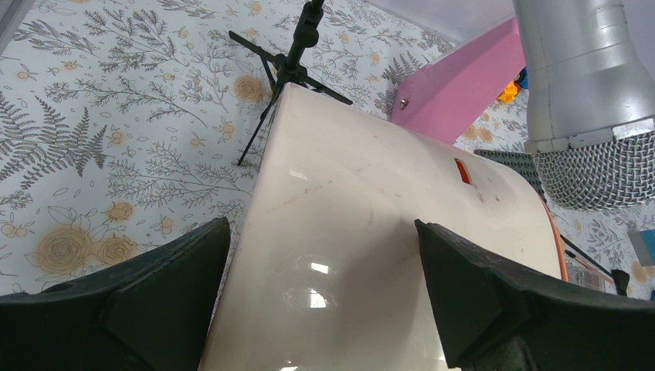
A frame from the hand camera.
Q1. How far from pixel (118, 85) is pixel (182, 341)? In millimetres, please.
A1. I'd say 369 millimetres.

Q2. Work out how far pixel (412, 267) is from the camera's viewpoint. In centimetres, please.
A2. Looks like 14.4 centimetres.

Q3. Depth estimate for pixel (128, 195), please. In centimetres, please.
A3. Maybe 33.9 centimetres.

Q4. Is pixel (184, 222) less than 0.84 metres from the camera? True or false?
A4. True.

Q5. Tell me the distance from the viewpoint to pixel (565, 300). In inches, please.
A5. 2.6 inches.

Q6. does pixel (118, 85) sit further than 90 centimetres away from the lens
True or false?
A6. False.

